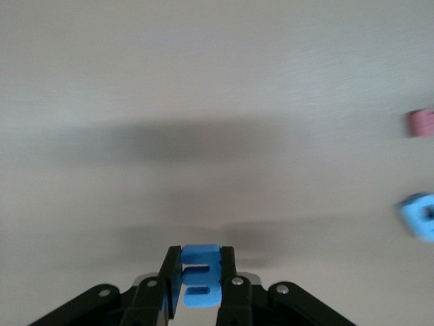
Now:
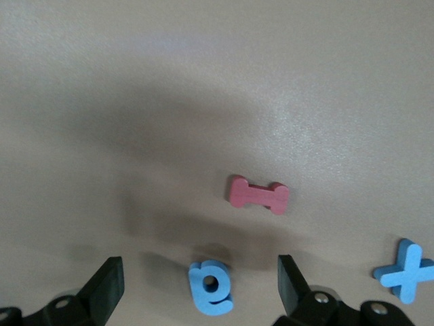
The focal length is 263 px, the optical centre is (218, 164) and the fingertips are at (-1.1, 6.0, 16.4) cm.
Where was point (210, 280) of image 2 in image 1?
[425, 211]
